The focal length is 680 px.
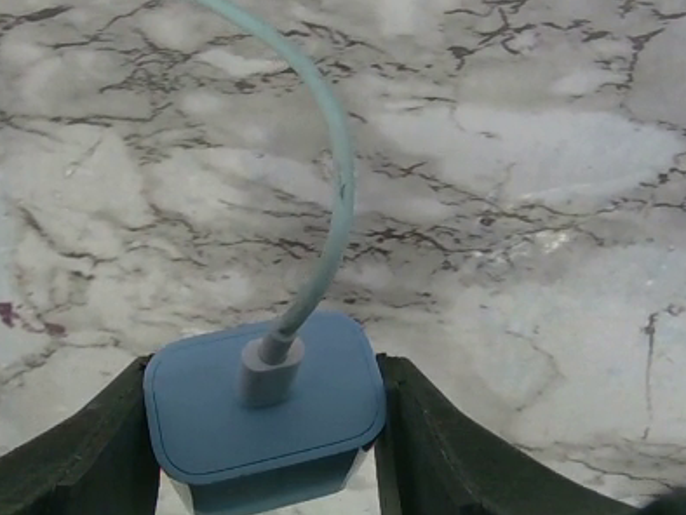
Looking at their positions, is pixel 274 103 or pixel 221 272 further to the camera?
pixel 221 272

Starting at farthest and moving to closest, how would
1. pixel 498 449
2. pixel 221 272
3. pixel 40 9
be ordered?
1. pixel 221 272
2. pixel 40 9
3. pixel 498 449

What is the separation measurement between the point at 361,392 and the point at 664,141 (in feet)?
0.35

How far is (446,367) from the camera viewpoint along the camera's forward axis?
206mm

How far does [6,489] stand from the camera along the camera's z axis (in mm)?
76

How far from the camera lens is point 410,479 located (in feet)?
0.34

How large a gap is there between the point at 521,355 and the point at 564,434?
32 millimetres

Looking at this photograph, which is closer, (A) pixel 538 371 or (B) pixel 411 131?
(B) pixel 411 131

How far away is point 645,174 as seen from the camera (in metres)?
0.18

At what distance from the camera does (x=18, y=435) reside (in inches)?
9.05

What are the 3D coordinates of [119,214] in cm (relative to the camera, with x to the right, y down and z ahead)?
(-6.4, -1.2, 19.4)

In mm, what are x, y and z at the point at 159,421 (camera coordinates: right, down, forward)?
(-32, 29, 117)

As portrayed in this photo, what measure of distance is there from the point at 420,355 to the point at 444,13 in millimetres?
96

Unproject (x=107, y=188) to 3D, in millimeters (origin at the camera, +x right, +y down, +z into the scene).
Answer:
(-67, -19, 191)

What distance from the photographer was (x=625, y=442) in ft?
0.69

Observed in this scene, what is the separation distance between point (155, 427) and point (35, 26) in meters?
0.12

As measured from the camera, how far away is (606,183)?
0.18m

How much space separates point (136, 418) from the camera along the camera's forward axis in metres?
0.11

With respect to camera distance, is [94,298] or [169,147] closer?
[169,147]

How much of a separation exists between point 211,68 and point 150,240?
0.174ft

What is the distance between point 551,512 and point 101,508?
0.06 meters

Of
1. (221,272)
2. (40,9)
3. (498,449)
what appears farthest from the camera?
(221,272)

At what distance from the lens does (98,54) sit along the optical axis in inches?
6.93
